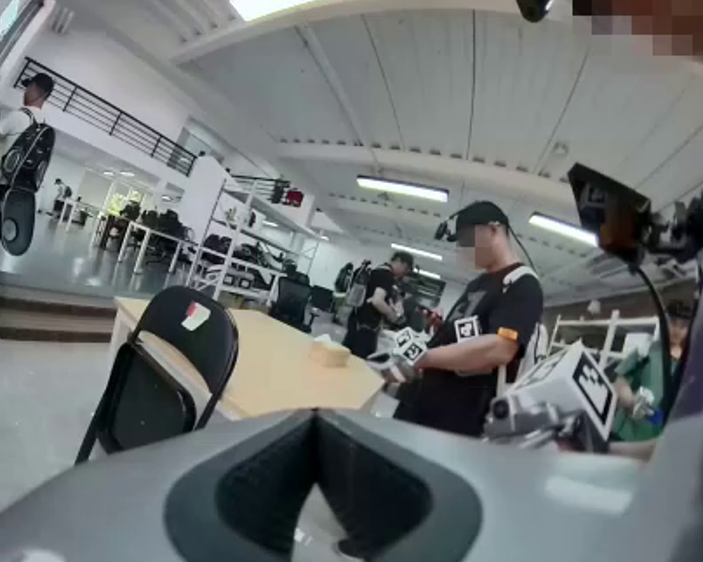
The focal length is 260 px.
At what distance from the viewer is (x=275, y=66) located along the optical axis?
6.380ft

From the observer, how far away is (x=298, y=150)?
3364 mm

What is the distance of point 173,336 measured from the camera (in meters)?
0.653

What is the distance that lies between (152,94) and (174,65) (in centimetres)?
596.5

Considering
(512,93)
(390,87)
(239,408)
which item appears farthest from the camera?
(390,87)

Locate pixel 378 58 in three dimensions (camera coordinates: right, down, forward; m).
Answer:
(0.264, -1.691, 1.662)

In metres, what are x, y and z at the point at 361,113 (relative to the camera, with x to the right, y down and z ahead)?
(0.142, -1.714, 2.447)

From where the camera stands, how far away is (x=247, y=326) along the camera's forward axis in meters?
1.298

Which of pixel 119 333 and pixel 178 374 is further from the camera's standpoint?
pixel 119 333

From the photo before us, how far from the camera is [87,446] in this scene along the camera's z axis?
21.81 inches

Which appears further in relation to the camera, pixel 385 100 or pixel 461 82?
pixel 385 100

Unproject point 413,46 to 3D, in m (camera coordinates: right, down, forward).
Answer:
(0.490, -1.623, 1.472)

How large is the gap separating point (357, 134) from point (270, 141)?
53.62 inches

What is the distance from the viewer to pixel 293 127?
118.66 inches

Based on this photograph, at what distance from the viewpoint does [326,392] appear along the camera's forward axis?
846 mm

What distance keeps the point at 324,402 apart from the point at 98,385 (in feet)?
5.029

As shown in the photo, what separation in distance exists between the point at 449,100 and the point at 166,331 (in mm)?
2510

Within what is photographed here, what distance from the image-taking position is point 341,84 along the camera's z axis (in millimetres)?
2057

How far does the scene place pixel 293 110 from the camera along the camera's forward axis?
2.633 meters

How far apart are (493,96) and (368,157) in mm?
1619

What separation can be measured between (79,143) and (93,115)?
826 mm

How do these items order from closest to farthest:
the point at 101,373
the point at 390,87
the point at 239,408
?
the point at 239,408 → the point at 101,373 → the point at 390,87

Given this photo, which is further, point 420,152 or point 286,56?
point 420,152
